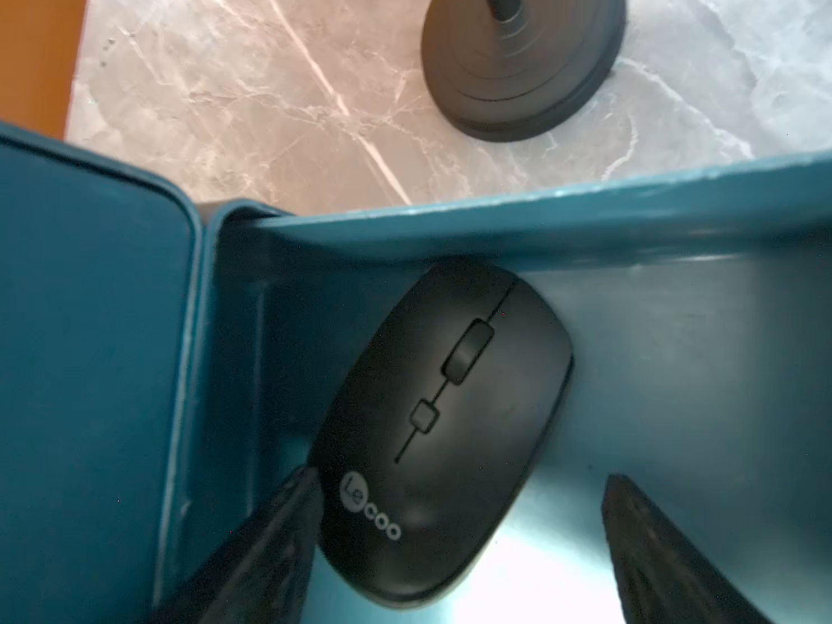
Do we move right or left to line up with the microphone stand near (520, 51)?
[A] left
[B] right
[B] right
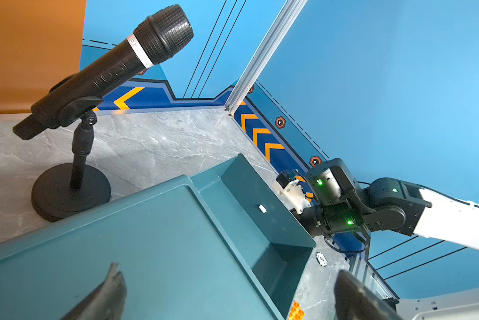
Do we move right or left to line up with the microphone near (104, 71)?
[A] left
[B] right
[A] left
